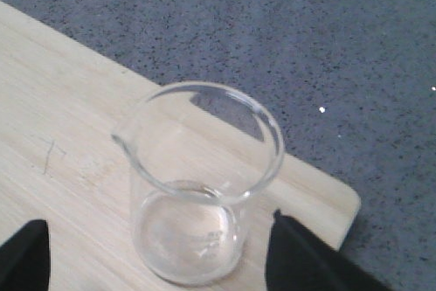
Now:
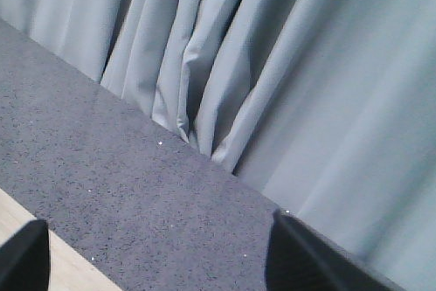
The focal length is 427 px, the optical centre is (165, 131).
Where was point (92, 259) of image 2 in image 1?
[130, 66]
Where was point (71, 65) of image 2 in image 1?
out of view
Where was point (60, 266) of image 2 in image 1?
[72, 73]
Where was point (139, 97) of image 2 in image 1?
out of view
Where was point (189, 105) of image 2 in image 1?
out of view
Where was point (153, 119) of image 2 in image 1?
out of view
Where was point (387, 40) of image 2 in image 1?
out of view
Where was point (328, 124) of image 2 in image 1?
out of view
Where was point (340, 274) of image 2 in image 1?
on the gripper
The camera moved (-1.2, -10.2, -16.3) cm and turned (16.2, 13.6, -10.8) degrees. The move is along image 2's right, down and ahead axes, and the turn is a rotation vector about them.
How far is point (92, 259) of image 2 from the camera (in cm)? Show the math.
Match in image 1: (130, 66)
Lens distortion: small
With the camera's turn undone = (130, 66) rotated by (-16.2, -13.6, 10.8) degrees = (26, 172)
Shift in y = 172 - 259 = -87 px
Pixels from centre = 172 - 131 = 41 px
Depth = (focal length · move down - pixels from centre · move ahead) / shift = (427 · (-10.2) - 41 · (-16.3)) / (-87) = (-4355.4 - (-668.3)) / (-87) = -3687.1 / (-87) = 42.4 cm
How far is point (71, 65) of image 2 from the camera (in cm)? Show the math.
Match in image 1: out of view, so can't triangulate
Estimated depth ≈ 79.6 cm
